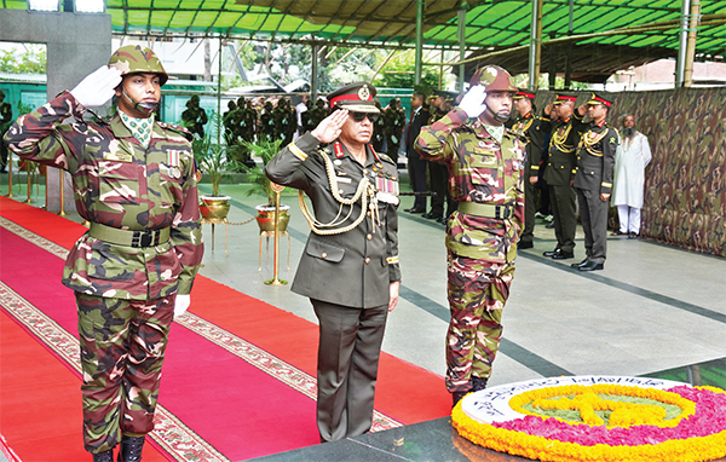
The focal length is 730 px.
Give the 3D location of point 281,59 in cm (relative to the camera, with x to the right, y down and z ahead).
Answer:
(-356, -747, 3178)

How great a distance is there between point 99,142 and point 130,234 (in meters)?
0.33

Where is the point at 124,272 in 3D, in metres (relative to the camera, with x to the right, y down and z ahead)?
(-0.82, 0.14, 2.50)

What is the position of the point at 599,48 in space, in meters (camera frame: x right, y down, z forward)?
(5.18, -3.99, 15.96)

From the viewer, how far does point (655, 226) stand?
8.92 metres

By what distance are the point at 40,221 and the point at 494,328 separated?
695 cm

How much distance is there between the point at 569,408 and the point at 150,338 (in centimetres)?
152

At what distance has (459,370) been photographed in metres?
3.40

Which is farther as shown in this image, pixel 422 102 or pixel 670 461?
pixel 422 102

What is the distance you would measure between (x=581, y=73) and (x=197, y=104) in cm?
965

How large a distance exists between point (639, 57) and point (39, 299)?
15.5 m

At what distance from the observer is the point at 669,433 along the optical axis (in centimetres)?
232

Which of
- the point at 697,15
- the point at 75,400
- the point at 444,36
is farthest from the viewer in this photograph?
the point at 444,36

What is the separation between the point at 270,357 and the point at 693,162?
6.18m

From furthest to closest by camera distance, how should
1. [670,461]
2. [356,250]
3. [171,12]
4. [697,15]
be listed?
[171,12] → [697,15] → [356,250] → [670,461]

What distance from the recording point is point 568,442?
2.26 meters

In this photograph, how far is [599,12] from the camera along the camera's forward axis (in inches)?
630

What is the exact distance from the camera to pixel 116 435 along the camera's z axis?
261 centimetres

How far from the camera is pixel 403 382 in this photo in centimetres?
382

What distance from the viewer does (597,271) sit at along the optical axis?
703 cm

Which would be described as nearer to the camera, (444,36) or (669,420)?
(669,420)

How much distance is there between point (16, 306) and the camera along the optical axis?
502 cm

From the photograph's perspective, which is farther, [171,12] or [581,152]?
[171,12]
